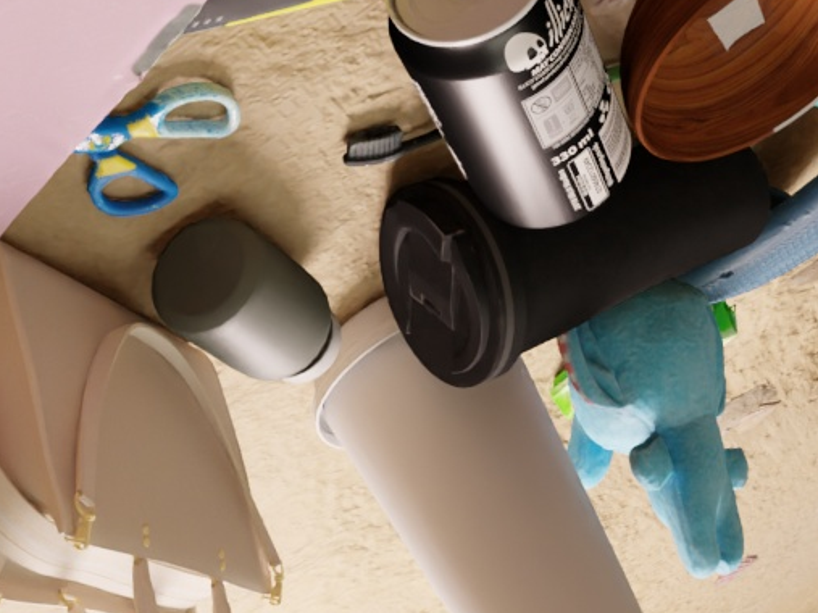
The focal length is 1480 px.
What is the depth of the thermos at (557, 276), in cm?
79.4
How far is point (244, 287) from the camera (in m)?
0.688
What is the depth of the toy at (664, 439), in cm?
86.6
